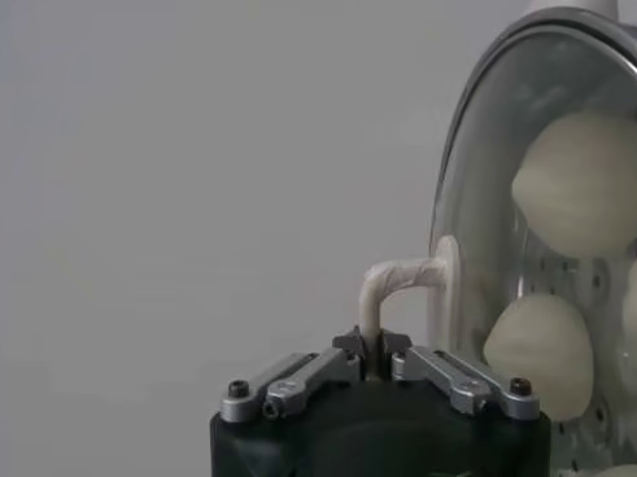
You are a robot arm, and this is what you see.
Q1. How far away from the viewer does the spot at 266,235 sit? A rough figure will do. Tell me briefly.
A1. Along the camera's viewing axis, the spot at 266,235 is 19 in out.

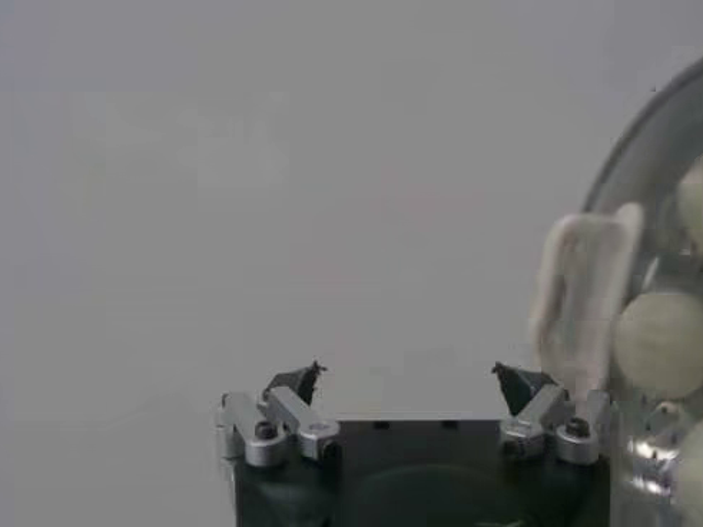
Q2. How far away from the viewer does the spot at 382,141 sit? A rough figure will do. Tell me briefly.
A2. Along the camera's viewing axis, the spot at 382,141 is 22 in out.

